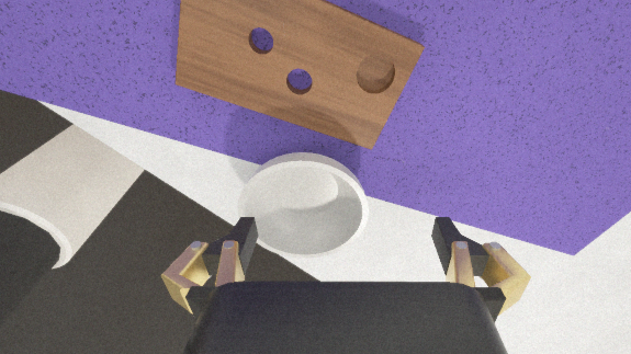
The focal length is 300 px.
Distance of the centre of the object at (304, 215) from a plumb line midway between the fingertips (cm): 5.8 cm
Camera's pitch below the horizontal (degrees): 55 deg
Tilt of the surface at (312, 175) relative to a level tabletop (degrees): 0 deg
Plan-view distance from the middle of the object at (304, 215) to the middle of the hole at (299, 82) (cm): 9.6 cm
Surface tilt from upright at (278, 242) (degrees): 9 deg
